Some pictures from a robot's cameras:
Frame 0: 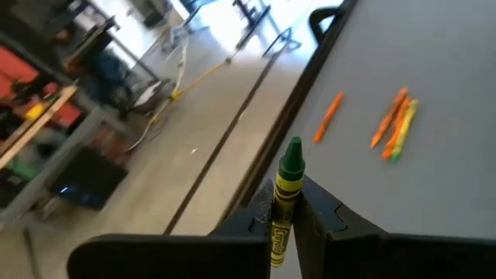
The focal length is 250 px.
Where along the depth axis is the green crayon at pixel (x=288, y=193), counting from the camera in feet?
0.3 feet

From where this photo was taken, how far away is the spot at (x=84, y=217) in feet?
7.9 feet

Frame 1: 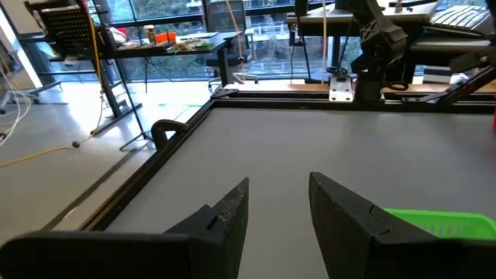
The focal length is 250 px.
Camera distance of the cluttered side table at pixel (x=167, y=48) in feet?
6.2 feet

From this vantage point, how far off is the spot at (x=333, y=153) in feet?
1.4 feet

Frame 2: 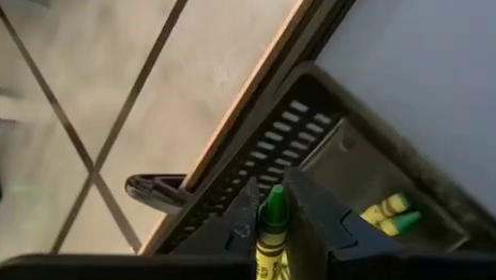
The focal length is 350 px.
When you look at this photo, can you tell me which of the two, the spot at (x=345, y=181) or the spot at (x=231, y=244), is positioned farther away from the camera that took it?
the spot at (x=345, y=181)

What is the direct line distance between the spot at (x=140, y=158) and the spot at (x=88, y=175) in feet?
1.5 feet

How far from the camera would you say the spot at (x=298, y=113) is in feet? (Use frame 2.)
0.6 feet

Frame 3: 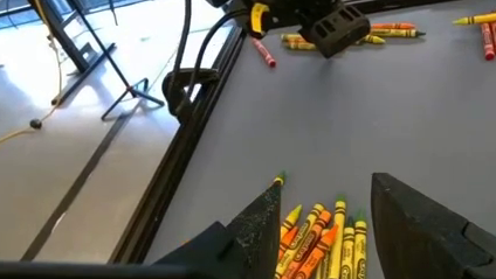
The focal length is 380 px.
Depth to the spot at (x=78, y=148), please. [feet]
7.0 feet

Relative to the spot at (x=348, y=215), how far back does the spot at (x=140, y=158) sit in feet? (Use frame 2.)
5.1 feet

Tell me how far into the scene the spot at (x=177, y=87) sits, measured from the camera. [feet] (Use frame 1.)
11.5 feet

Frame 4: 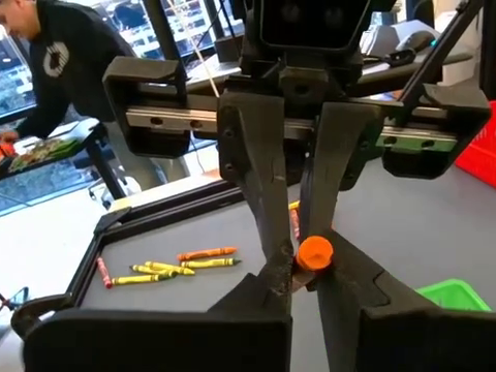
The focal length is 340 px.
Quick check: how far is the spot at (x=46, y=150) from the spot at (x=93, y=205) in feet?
4.3 feet

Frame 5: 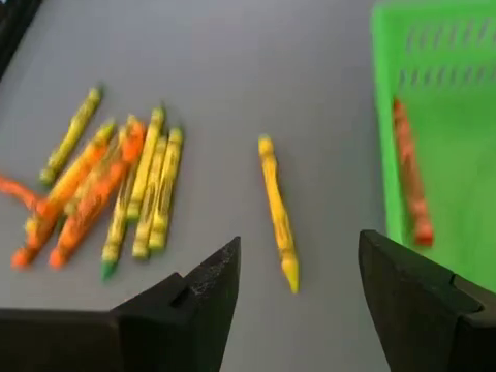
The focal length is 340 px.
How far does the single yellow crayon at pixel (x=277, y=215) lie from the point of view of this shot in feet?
0.6 feet

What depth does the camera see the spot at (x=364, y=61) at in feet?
0.7 feet

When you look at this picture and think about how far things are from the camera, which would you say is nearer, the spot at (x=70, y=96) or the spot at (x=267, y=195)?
the spot at (x=267, y=195)

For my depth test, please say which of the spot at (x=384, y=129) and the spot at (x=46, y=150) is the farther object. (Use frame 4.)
the spot at (x=46, y=150)

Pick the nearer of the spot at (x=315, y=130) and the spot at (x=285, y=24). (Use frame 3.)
the spot at (x=315, y=130)

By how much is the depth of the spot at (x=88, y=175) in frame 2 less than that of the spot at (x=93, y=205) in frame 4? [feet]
3.7 feet

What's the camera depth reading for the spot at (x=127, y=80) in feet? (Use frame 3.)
8.4 feet

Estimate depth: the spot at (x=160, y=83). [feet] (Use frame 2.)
5.2 feet

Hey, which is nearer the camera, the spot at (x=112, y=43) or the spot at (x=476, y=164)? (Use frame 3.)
the spot at (x=476, y=164)

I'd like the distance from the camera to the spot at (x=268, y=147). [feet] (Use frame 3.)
1.3 feet

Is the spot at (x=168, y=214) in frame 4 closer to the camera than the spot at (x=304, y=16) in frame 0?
yes

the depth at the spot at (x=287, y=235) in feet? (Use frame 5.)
0.6 feet

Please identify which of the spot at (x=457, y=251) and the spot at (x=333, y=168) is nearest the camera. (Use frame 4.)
the spot at (x=333, y=168)

